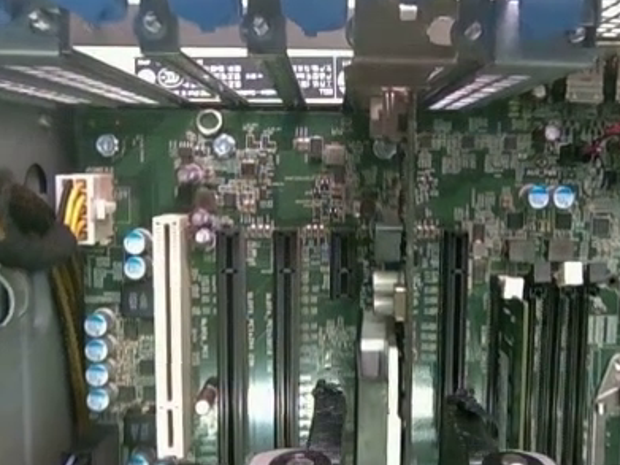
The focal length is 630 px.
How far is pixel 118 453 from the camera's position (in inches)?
9.25

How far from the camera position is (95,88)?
0.569ft

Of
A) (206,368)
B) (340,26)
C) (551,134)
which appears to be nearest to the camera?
(340,26)

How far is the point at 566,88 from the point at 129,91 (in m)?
0.14

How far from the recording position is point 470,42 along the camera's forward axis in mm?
118

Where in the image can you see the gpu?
[375, 361]

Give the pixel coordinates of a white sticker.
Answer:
[241,76]

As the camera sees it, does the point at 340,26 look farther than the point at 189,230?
No

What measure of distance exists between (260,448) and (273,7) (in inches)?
6.84

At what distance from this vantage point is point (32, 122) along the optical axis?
0.21 meters

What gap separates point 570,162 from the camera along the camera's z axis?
0.22 metres

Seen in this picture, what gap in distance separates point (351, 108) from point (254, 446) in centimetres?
13.1

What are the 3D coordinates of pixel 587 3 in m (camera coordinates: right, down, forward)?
(0.053, -0.043, 0.113)

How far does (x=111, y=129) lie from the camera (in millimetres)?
230

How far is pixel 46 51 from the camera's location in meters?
0.12

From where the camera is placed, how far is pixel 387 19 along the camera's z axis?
117 millimetres

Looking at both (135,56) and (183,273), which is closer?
(135,56)

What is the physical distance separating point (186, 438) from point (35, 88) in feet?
0.43

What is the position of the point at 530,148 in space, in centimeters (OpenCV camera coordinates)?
(8.2, -3.1, 22.6)
